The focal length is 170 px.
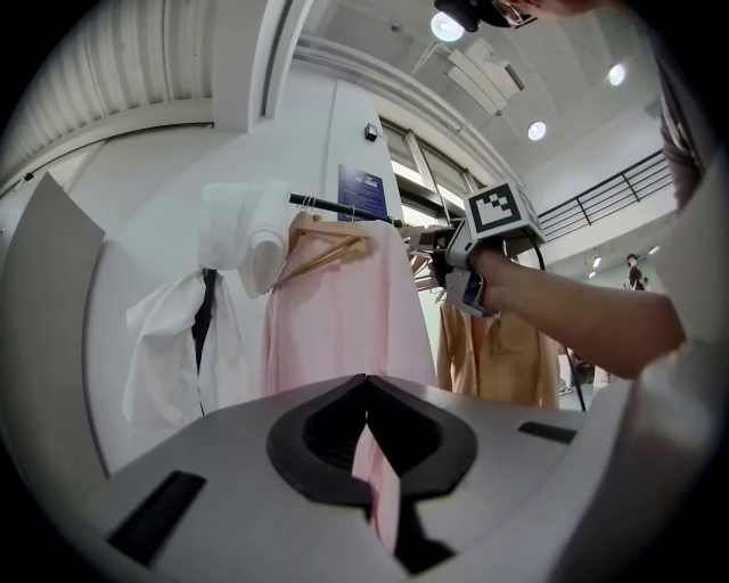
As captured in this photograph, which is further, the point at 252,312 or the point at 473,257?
the point at 252,312

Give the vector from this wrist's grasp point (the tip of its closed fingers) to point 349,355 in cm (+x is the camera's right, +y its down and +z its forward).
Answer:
(-3.1, 3.9, 12.4)

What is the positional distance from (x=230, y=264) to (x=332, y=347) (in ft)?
0.824

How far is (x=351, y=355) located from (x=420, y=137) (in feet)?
13.804

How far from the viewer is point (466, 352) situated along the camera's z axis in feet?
2.166

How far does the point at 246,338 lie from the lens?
52.7 centimetres

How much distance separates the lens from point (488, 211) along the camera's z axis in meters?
0.149

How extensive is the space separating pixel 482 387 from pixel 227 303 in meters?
0.828

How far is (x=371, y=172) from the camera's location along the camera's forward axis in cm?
101.7

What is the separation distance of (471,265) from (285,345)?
0.390 meters

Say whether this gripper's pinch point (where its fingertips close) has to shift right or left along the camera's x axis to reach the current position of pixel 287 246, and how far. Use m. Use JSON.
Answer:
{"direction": "left", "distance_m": 0.145}

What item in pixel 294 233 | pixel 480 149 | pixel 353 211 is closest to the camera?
pixel 294 233

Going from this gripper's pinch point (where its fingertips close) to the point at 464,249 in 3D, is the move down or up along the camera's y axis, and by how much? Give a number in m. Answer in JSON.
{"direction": "up", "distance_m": 0.099}

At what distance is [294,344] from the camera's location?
0.340 metres

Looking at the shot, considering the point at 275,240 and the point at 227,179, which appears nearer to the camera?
the point at 275,240

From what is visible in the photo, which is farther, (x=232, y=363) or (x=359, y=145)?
(x=359, y=145)

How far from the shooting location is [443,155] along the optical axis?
10.050ft

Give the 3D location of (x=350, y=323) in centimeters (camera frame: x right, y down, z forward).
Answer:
(-2.1, 4.8, 24.1)

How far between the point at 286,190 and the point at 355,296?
0.325 metres

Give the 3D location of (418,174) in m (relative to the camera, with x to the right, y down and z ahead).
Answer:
(0.788, -1.711, 2.194)

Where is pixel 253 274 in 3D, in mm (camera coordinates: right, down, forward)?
(-200, -28, 276)

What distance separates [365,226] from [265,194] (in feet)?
0.822

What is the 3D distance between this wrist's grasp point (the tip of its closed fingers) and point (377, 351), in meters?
0.095

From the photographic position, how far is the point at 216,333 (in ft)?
0.777

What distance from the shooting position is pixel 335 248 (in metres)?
0.237

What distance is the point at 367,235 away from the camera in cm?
20.6

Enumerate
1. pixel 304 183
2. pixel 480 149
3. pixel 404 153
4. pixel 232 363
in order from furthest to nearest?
pixel 480 149 → pixel 404 153 → pixel 304 183 → pixel 232 363
